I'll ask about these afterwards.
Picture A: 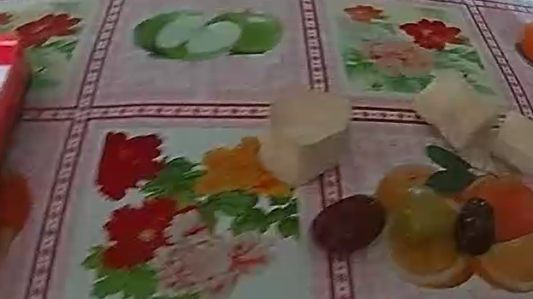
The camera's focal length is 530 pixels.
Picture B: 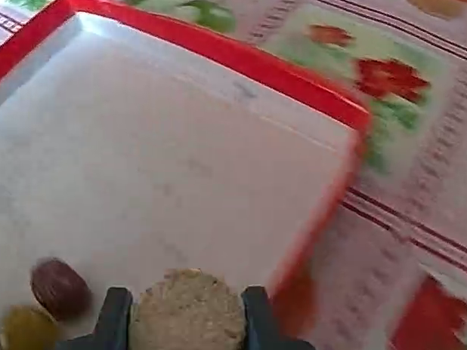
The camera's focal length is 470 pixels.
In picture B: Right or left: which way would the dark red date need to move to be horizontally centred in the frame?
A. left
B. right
B
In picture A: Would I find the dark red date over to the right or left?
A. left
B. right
B
